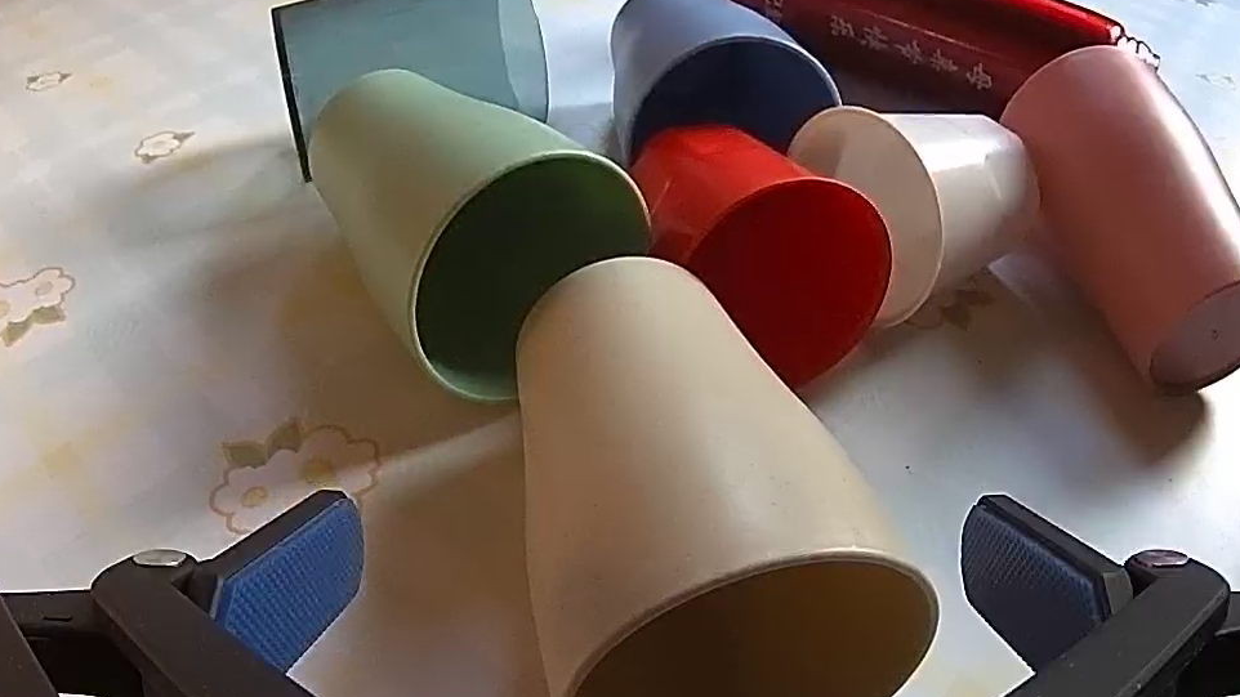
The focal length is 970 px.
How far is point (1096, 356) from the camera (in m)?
0.292
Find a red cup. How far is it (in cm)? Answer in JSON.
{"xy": [794, 249], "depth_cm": 25.7}
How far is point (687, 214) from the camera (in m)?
0.256
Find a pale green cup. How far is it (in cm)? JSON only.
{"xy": [551, 202], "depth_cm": 25.7}
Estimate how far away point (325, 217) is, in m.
0.326
